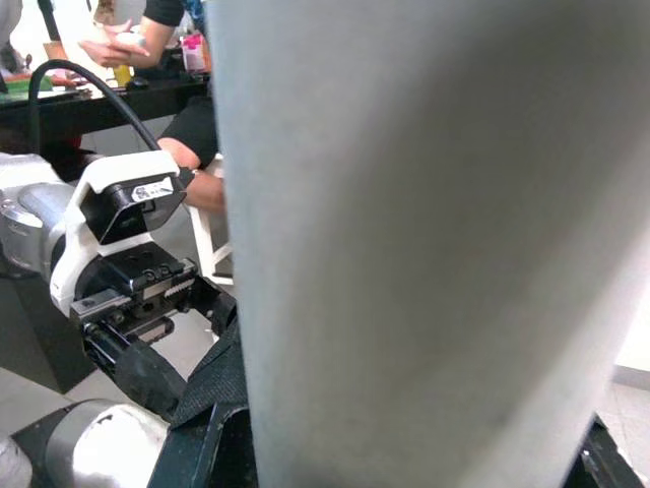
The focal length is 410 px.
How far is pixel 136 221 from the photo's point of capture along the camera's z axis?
0.233 m

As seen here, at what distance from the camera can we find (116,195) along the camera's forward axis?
210mm

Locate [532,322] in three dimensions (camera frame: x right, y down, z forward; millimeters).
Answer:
(24, 10, 48)

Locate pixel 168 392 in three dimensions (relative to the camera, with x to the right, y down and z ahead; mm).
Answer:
(-75, 73, 195)

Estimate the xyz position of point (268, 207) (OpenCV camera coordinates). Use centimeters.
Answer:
(-0.7, -0.4, 4.9)

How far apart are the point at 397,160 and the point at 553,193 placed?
0.054 feet

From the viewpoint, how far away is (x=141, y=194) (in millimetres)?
217

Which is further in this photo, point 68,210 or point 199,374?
point 68,210

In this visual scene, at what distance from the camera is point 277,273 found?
0.052 meters

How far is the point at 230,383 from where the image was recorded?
0.223 feet

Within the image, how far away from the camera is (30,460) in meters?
0.328

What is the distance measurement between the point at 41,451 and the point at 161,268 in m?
0.220

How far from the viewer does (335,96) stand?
0.042 metres

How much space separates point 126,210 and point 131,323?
65mm

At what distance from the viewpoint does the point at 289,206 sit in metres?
0.048

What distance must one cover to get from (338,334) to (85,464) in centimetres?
36.9

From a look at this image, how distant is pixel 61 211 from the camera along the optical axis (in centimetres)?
25.1

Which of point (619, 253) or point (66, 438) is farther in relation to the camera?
point (66, 438)

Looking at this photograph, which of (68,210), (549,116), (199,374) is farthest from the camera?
(68,210)

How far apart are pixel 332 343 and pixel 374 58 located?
33 mm

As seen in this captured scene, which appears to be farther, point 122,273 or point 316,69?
point 122,273

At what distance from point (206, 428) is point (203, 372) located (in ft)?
0.040

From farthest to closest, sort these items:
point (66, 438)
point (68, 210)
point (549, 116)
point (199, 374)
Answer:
point (66, 438)
point (68, 210)
point (199, 374)
point (549, 116)
